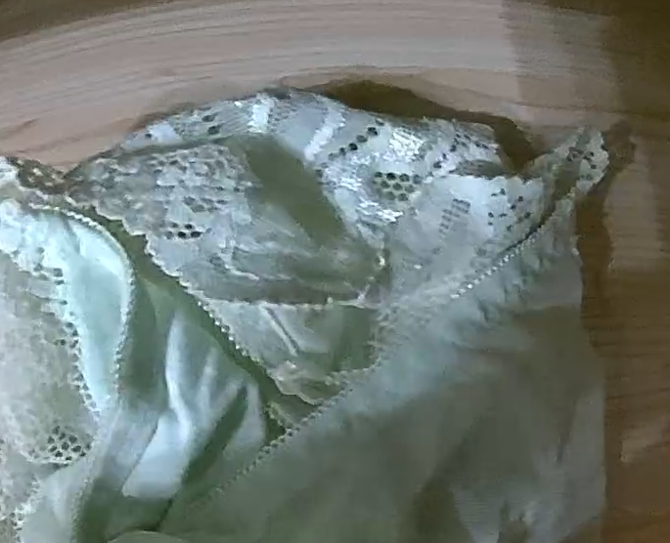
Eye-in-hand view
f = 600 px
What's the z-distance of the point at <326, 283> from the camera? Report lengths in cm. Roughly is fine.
11 cm.
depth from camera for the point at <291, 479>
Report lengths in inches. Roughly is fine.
4 in.
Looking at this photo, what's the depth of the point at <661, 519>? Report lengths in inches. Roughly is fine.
5 in.
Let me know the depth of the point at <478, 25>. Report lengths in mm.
145 mm.
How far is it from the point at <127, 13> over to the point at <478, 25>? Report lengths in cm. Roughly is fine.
9 cm.
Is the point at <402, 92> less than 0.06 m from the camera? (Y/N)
N.
